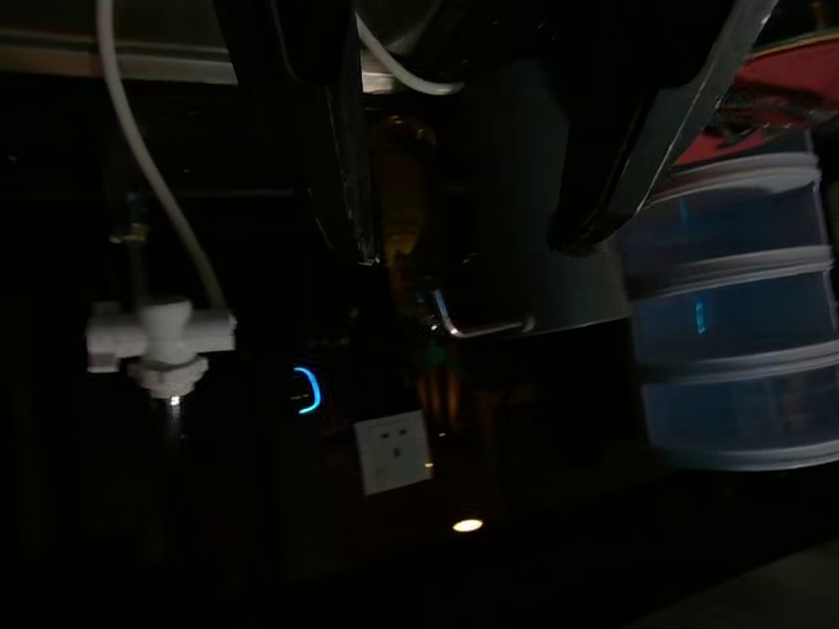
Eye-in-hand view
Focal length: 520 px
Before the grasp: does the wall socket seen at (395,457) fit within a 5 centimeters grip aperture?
no
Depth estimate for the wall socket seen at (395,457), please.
58.6 centimeters
